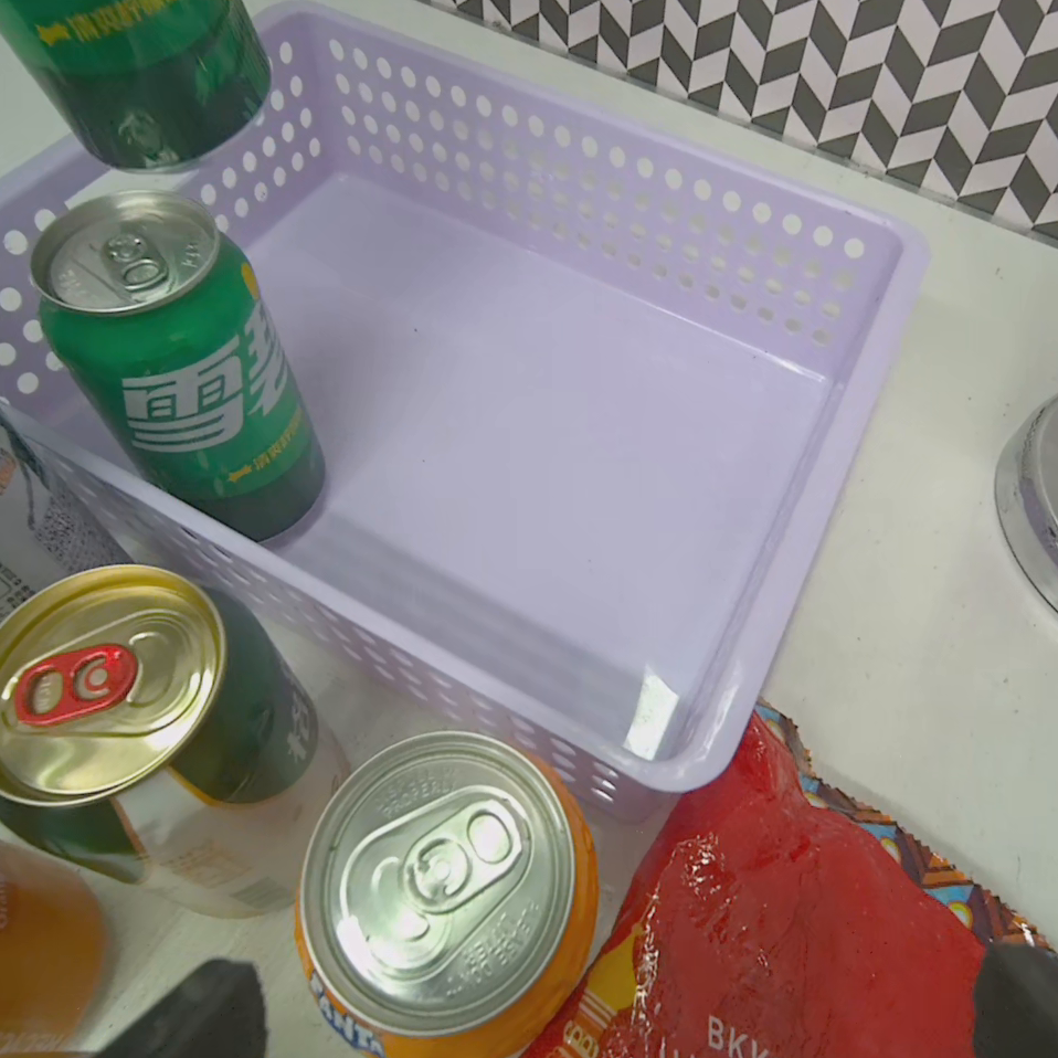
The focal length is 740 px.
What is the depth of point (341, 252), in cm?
39.1
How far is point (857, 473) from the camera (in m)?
0.35
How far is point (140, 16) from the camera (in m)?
0.17
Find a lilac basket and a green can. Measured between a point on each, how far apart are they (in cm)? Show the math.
Lilac basket: at (586, 324), depth ≈ 37.6 cm
Green can: at (152, 315), depth ≈ 22.5 cm
Difference in the image plane ≈ 14.4 cm
Depth difference = 37.6 - 22.5 = 15.1 cm
Total distance = sqrt(difference in the image plane^2 + depth difference^2) = sqrt(14.4^2 + 15.1^2) = 20.9 cm
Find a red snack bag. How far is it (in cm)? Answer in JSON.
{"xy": [755, 1046], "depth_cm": 19.6}
